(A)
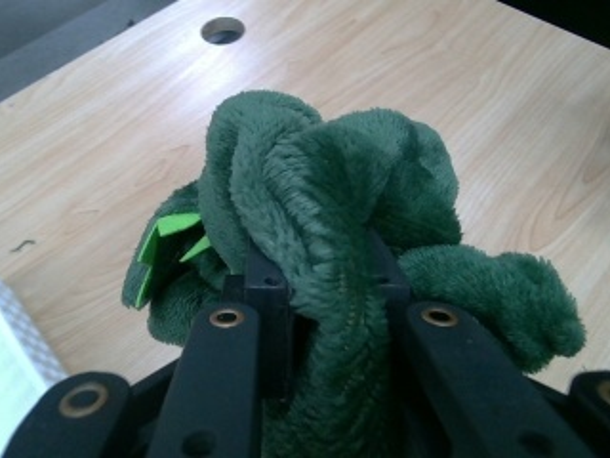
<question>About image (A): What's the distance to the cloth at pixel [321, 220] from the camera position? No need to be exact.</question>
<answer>Approximately 3in</answer>
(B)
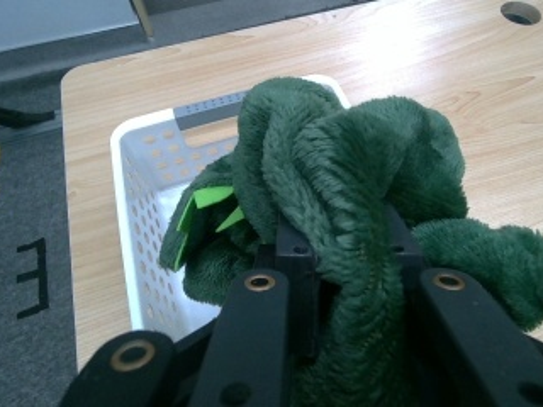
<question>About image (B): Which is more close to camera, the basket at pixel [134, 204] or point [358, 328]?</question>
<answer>Point [358, 328]</answer>
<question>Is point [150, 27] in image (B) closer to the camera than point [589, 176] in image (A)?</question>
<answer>No</answer>
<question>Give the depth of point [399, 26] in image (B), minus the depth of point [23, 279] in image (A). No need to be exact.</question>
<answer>5in</answer>
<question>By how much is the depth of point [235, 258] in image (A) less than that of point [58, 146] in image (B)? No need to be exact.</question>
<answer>41in</answer>
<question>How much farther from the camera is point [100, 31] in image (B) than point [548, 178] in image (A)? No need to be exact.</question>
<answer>39in</answer>
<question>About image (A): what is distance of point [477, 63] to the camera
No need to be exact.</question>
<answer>Approximately 17in</answer>
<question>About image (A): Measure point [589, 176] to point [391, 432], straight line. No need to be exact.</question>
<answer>Approximately 15in</answer>
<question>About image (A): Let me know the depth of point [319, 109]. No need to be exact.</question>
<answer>Approximately 16in</answer>
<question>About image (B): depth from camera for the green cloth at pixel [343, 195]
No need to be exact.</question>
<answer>Approximately 3in</answer>
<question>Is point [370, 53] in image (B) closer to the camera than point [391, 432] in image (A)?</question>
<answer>No</answer>
